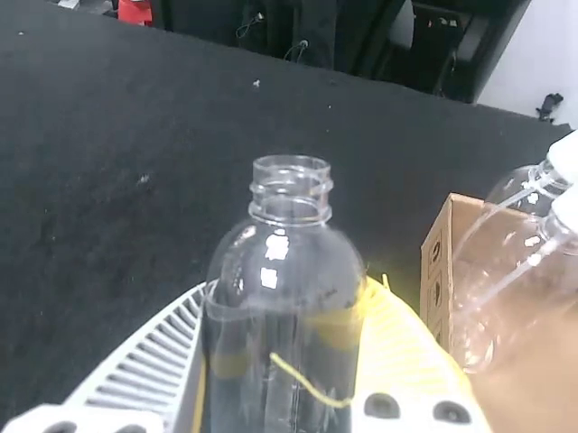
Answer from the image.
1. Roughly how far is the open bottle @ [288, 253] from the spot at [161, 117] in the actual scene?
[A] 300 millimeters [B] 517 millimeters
A
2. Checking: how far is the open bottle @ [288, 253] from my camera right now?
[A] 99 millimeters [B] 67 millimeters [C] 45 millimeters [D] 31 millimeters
A
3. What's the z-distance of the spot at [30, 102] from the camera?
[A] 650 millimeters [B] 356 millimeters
B
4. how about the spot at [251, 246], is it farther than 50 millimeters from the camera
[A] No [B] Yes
B
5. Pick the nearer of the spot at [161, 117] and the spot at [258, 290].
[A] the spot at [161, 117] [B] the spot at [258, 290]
B
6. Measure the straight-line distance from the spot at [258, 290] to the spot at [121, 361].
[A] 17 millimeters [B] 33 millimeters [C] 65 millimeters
B
